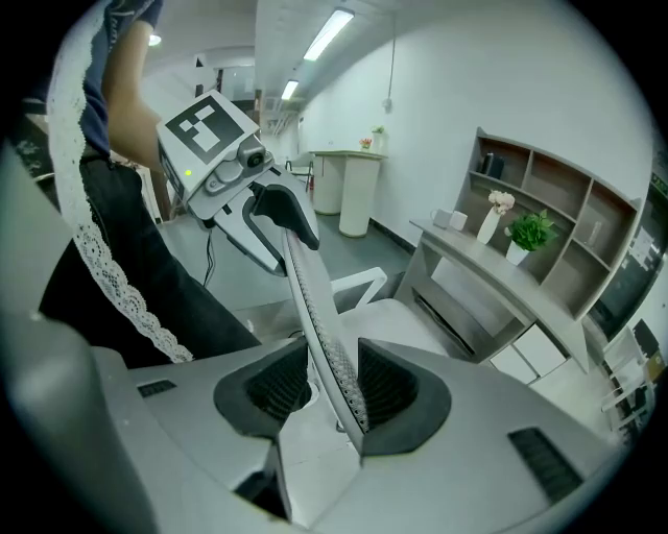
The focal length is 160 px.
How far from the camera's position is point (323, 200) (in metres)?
1.854

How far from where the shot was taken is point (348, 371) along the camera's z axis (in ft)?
0.317

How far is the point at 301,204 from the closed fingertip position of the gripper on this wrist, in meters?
0.144

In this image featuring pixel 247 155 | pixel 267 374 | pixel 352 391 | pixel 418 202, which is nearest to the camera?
pixel 267 374

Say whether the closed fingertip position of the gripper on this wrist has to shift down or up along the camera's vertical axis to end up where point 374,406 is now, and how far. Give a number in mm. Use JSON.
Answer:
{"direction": "down", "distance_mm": 37}

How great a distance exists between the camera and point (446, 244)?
602 mm

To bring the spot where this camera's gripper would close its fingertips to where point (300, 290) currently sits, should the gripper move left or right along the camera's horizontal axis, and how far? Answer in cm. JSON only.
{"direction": "left", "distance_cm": 2.4}

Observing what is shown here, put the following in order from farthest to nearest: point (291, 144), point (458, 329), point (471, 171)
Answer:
1. point (291, 144)
2. point (458, 329)
3. point (471, 171)

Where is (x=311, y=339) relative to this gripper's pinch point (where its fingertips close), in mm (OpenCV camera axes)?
(-11, 3, 4)

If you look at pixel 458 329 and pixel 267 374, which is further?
pixel 458 329

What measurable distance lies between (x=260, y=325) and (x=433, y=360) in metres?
0.962

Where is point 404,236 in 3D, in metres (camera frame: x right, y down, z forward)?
(0.638, -0.262, 1.370)

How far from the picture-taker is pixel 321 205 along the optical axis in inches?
74.54

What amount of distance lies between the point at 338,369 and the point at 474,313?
1165 millimetres

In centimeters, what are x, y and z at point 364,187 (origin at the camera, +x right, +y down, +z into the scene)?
(25.2, -65.9, 124.7)

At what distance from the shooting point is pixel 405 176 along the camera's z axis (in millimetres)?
1196

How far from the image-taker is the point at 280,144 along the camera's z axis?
193.82 inches

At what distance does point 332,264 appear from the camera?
3.683 ft

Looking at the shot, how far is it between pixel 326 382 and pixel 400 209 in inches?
59.42

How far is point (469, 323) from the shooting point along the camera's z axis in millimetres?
743

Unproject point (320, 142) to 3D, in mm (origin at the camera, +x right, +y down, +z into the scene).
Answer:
(-267, -2315, 2534)

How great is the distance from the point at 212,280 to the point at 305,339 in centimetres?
110.4

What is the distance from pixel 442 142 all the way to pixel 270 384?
1.412m

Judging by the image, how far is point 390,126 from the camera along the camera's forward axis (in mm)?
1151

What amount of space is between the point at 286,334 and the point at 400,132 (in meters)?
1.839

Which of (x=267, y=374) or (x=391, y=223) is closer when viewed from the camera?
(x=267, y=374)

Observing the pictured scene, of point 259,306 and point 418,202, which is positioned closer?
point 259,306
